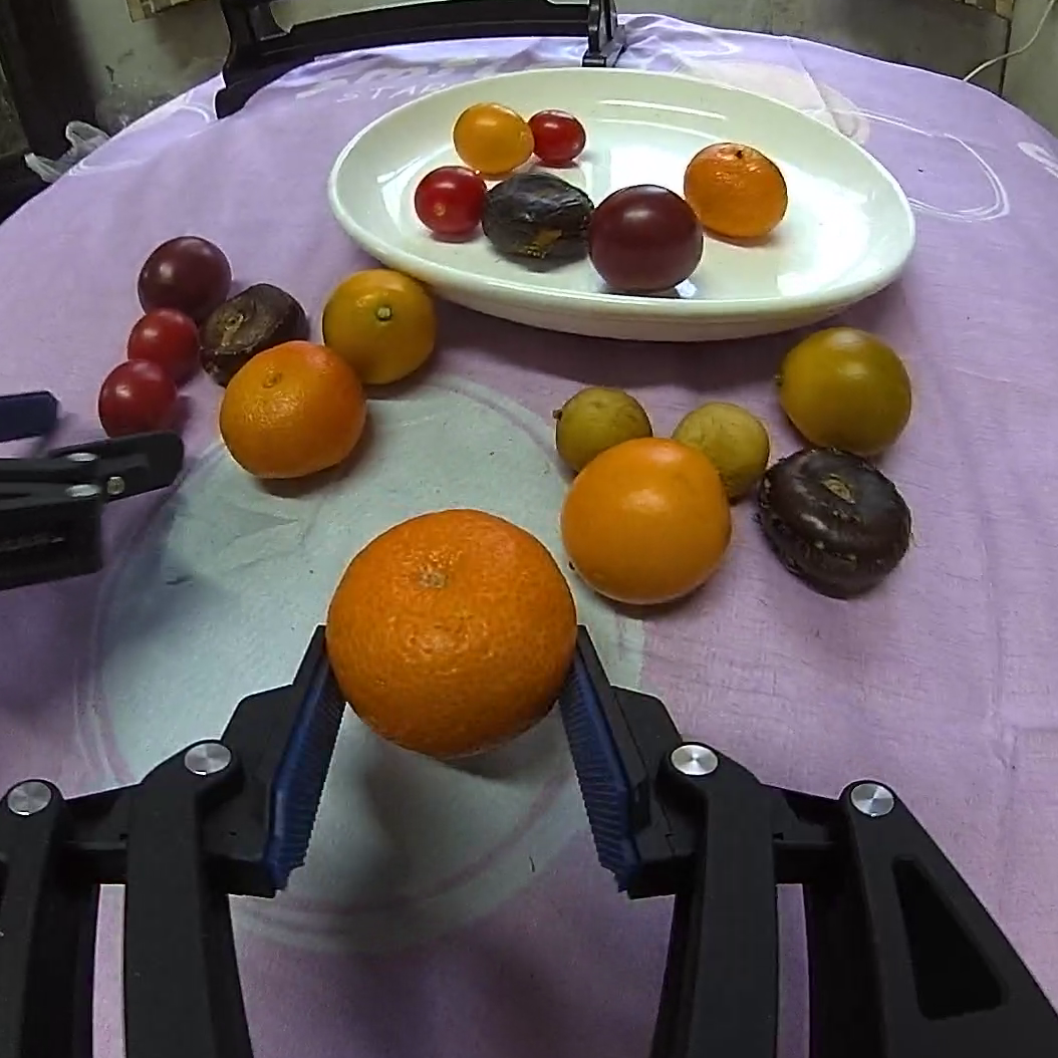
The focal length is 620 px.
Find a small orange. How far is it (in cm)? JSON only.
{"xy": [452, 624], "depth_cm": 9.6}
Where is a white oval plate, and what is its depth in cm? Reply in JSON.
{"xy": [842, 244], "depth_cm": 20.8}
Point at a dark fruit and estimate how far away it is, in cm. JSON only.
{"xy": [641, 230], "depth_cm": 17.9}
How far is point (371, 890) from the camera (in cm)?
11.1
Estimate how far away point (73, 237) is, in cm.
34.5
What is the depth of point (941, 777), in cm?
9.9
